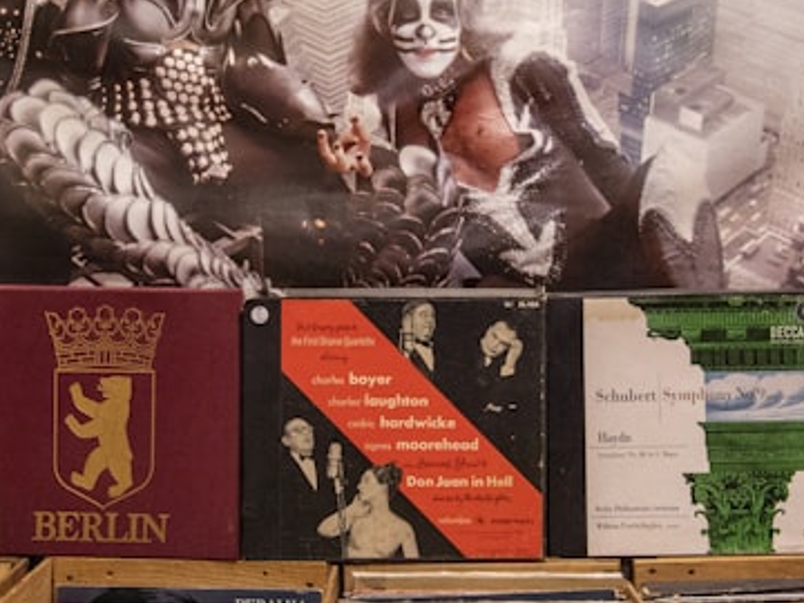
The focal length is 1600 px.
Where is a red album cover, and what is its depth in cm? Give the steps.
Position in the image: (396, 425)
Edges: (246, 434), (546, 418)
Apparent size = sqrt((546 - 246)**2 + (434 - 418)**2) = 300 px
Physical size ~ 33.0 cm
Depth = focal length * physical size / apparent size = 1600 * 33.0 / 300 = 176.0 cm
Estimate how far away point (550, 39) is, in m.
1.899
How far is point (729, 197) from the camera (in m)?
1.901
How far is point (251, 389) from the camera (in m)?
1.773
